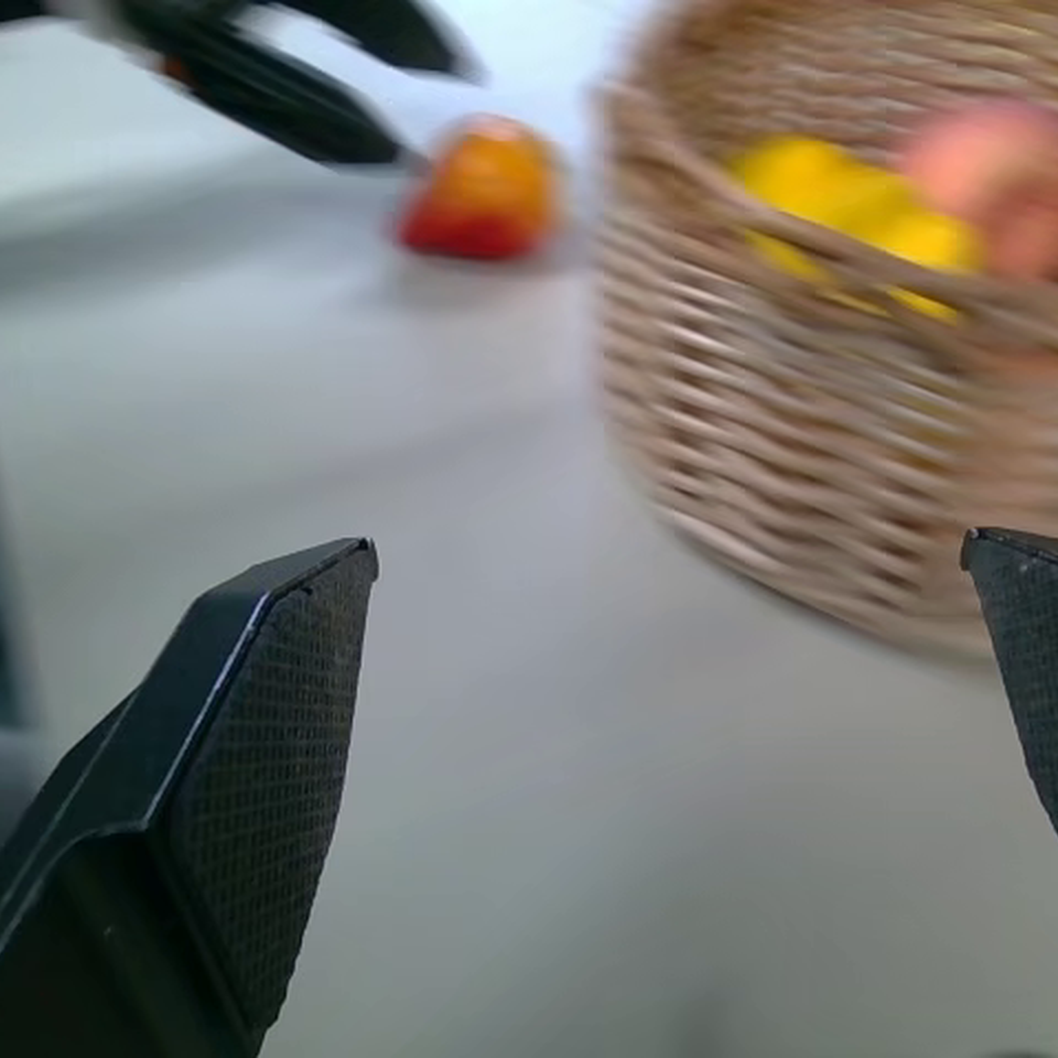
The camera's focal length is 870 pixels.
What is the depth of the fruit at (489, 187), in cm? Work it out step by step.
True size ≈ 4.7 cm
Opposite edges: (426, 180), (555, 195)
Apparent size = sqrt((555 - 426)^2 + (195 - 180)^2) = 130 px
Depth = focal length * true size / apparent size = 870 * 4.7 / 130 = 31.5 cm
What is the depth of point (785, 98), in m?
0.281
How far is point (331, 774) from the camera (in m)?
0.083
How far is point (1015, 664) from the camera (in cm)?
9.3
